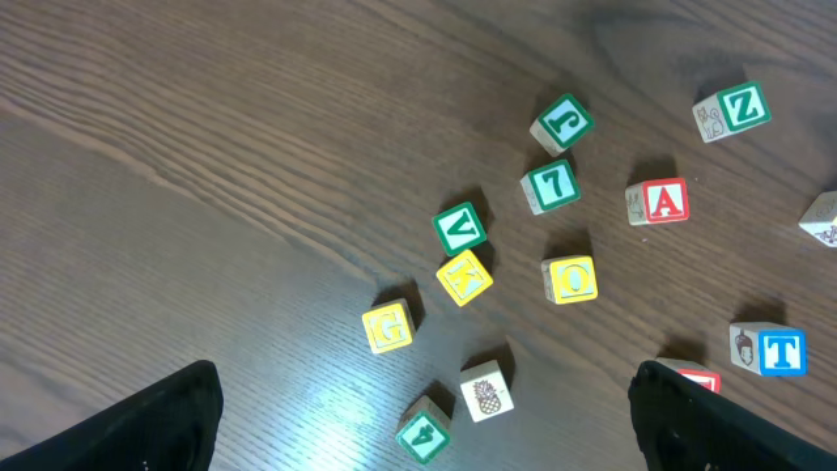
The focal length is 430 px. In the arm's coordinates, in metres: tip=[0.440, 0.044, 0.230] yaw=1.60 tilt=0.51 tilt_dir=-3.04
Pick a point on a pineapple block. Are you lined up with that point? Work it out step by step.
Pineapple block: at (484, 386)
Where the gripper would land: (432, 294)
Offset right in the picture ≈ 0.038 m
Offset up in the picture ≈ -0.060 m
Picture right, in the arm's axes = (cos(yaw), sin(yaw)) = (cos(1.60), sin(1.60)) = (-0.029, 1.000)
Picture up, in the arm's axes = (-sin(yaw), cos(yaw)) = (-1.000, -0.029)
Move = offset right × picture right + offset up × picture up = 0.038 × (-0.029, 1.000) + (-0.060) × (-1.000, -0.029) = (0.059, 0.040) m
Target = tip + move = (0.440, 0.044) + (0.059, 0.040) = (0.499, 0.084) m
Length of the move = √(0.059² + 0.040²) = 0.071 m
Lined up (within 0.02 m)? 0.071 ≥ 0.02, so no
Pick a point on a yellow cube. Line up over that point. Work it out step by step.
Yellow cube: at (466, 280)
Where the gripper would land: (432, 294)
Offset right in the picture ≈ 0.024 m
Offset up in the picture ≈ 0.013 m
Picture right, in the arm's axes = (cos(yaw), sin(yaw)) = (cos(1.60), sin(1.60)) = (-0.029, 1.000)
Picture up, in the arm's axes = (-sin(yaw), cos(yaw)) = (-1.000, -0.029)
Move = offset right × picture right + offset up × picture up = 0.024 × (-0.029, 1.000) + 0.013 × (-1.000, -0.029) = (-0.014, 0.024) m
Target = tip + move = (0.440, 0.044) + (-0.014, 0.024) = (0.426, 0.068) m
Length of the move = √((-0.014)² + 0.024²) = 0.028 m
Lined up to begin with (within 0.02 m)? 0.028 ≥ 0.02, so no
